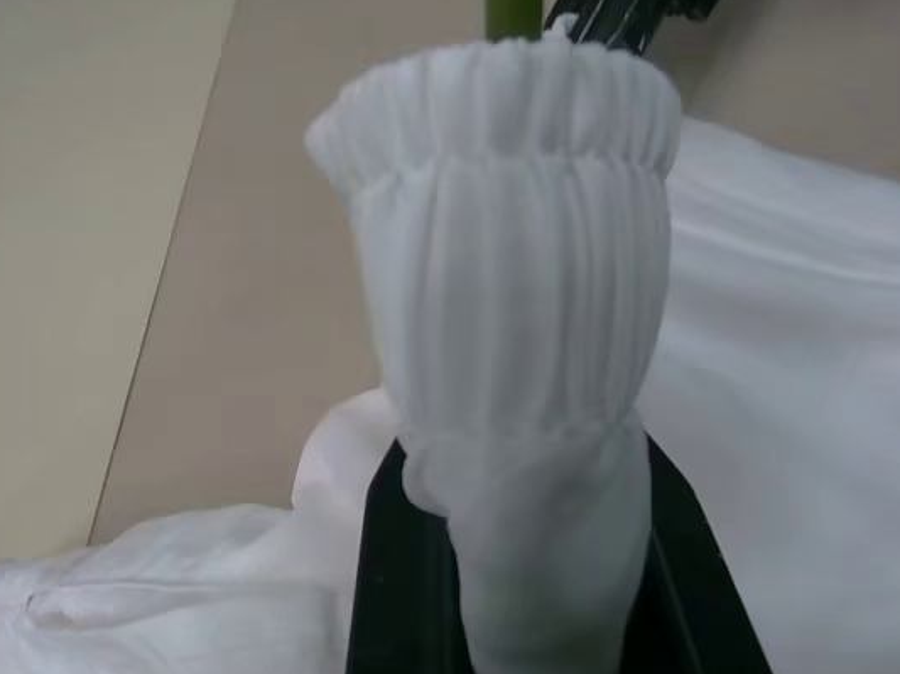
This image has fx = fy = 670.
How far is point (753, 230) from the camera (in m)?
0.234
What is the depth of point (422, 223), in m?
0.061
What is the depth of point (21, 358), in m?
0.332
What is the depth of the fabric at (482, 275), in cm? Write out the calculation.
True size ≈ 4.9 cm
Edge pixels: (459, 577), (500, 43)
Size in pixels = √((500 − 459)² + (577 − 43)²) = 536 px
Depth = focal length × true size / size in pixels = 670 × 4.9 / 536 = 6.1 cm
